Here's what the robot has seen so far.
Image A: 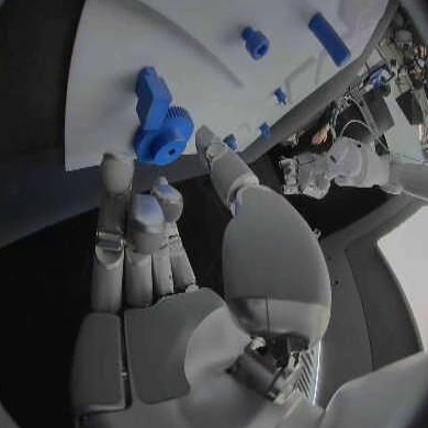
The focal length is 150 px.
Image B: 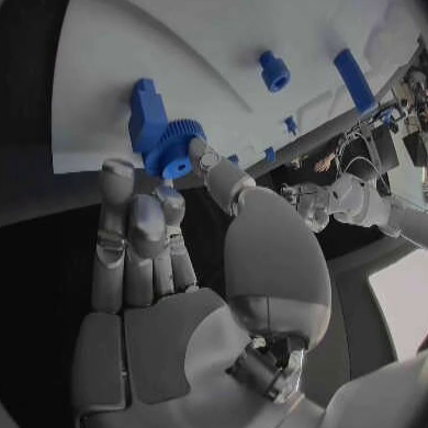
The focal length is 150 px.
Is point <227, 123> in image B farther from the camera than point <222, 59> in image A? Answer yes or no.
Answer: Yes
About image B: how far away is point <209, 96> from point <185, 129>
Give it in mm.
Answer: 27 mm
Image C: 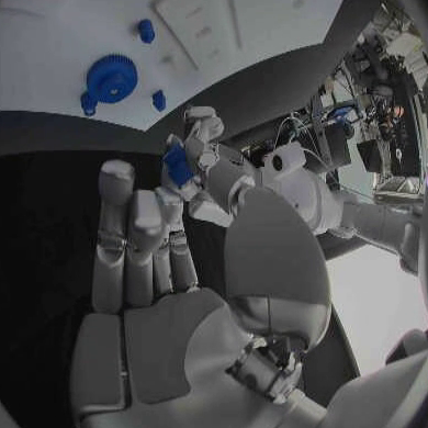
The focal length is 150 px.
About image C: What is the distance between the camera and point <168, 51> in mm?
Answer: 121 mm
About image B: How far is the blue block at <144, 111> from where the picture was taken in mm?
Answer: 51 mm
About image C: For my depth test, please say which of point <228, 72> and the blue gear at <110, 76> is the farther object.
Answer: Point <228, 72>
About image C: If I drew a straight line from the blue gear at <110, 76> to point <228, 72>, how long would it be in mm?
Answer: 178 mm
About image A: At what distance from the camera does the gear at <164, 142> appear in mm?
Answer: 109 mm
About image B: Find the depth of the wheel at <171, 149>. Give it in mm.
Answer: 107 mm
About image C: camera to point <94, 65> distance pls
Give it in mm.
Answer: 86 mm
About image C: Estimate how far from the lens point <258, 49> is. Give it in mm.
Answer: 161 mm
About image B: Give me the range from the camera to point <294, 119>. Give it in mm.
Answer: 183 mm
